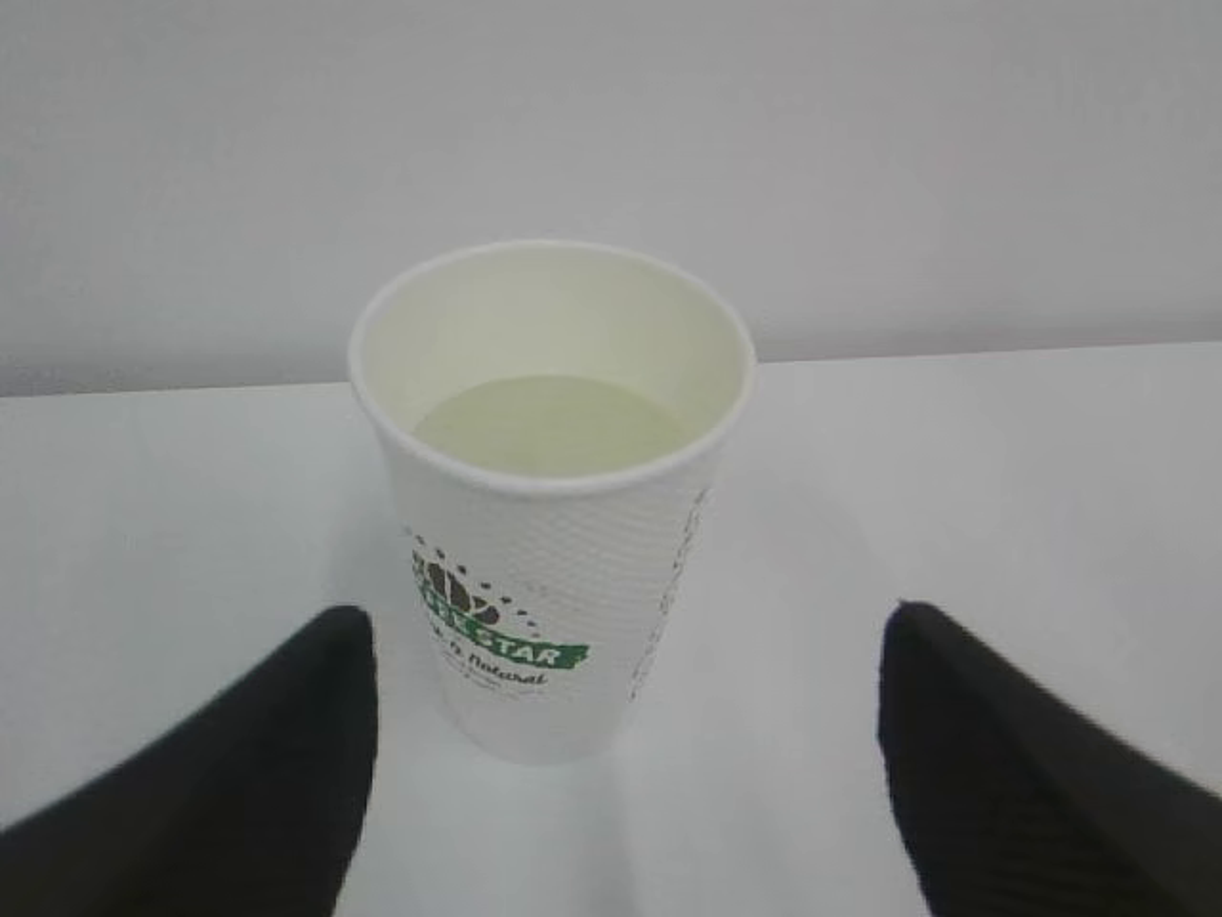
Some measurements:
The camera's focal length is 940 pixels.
the cup span (centimetres) = 11.5
